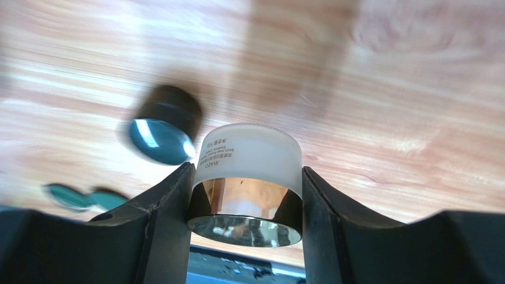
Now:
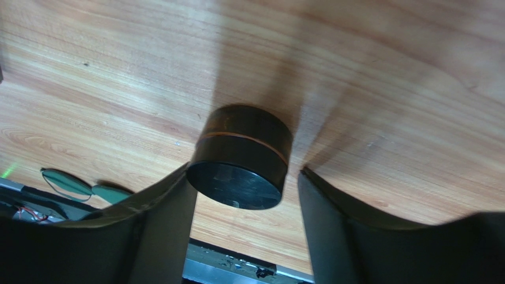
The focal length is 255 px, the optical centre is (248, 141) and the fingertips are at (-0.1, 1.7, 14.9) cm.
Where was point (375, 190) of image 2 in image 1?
[299, 143]
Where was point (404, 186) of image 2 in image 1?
[322, 135]
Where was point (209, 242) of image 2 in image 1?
[203, 244]
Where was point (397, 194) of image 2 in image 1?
[320, 144]
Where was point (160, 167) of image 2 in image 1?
[137, 159]
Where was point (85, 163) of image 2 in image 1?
[77, 171]
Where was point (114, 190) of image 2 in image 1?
[105, 194]
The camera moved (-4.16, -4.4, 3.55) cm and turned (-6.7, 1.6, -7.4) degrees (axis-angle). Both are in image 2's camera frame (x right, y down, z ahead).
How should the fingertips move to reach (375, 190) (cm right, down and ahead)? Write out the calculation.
Match in image 1: (299, 143)
Lens distortion: small
Without the rotation = (299, 143) rotated by (6.7, -1.6, 7.4) degrees = (293, 119)
Disparity in x = 293 - 375 = -82 px
Pixels from centre = 293 - 248 = 45 px
Depth = (focal length · move right - pixels from centre · move ahead) / disparity = (255 · (-4.16) - 45 · 3.55) / (-82) = (-1060.8 - 159.75) / (-82) = -1220.55 / (-82) = 14.9 cm
Right of the camera = (x - centre x) · depth / focal length = (375 - 248) · 14.9 / 255 = 7.4 cm
Down from the camera = (y - centre y) · depth / focal length = (190 - 141) · 14.9 / 255 = 2.9 cm
Offset = (right, down, depth) - fingertips = (7.4, 2.9, 14.9) - (-0.1, 1.7, 14.9) = (7.5, 1.2, 0.0) cm
Between the fingers? no
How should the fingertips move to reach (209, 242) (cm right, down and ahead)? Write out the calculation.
Match in image 1: (203, 244)
Lens distortion: small
Without the rotation = (203, 244) rotated by (6.7, -1.6, 7.4) degrees = (187, 205)
Disparity in y = 205 - 242 = -37 px
Pixels from centre = 205 - 141 = 64 px
Depth = (focal length · move down - pixels from centre · move ahead) / disparity = (255 · (-4.4) - 64 · 3.55) / (-37) = (-1122 - 227.2) / (-37) = -1349.2 / (-37) = 36.5 cm
Right of the camera ≈ -5.7 cm
Down from the camera ≈ 14.6 cm
Offset = (right, down, depth) - fingertips = (-5.7, 14.6, 36.5) - (-0.1, 1.7, 14.9) = (-5.6, 12.9, 21.6) cm
Between the fingers? no
